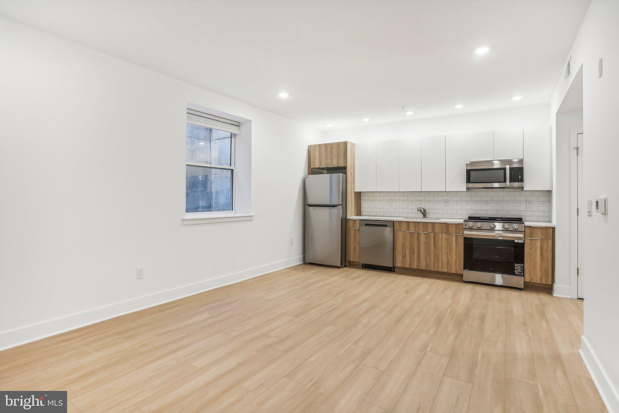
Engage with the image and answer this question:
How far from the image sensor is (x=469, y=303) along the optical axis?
141 inches

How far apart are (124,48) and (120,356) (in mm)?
2738

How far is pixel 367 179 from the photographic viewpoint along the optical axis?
5809 millimetres

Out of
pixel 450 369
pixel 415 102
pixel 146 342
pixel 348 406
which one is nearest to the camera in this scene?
pixel 348 406

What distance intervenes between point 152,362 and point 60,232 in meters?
1.50

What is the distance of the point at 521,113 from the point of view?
15.6 feet

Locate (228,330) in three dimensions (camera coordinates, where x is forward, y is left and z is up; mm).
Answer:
(2818, 740, -1137)

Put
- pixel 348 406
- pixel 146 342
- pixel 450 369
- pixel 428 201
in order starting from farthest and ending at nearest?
pixel 428 201, pixel 146 342, pixel 450 369, pixel 348 406

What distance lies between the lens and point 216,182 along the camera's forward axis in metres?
4.59

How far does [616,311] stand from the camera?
1.67 m

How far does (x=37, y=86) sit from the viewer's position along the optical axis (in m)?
2.64

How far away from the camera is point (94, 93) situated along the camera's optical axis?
2982mm

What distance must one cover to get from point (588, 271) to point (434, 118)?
3.80 m

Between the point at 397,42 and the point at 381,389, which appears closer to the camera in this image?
the point at 381,389

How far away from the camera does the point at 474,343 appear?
257cm

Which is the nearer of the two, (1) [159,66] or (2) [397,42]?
(2) [397,42]

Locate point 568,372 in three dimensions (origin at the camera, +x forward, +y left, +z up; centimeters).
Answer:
(213, -179, -115)

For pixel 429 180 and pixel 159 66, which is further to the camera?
pixel 429 180

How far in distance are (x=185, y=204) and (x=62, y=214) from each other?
4.22ft

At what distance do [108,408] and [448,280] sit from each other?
4351mm

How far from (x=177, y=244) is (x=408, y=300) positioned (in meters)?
2.86

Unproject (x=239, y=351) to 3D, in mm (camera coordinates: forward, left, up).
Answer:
(2447, 554, -1149)

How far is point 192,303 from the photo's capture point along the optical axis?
11.7 feet
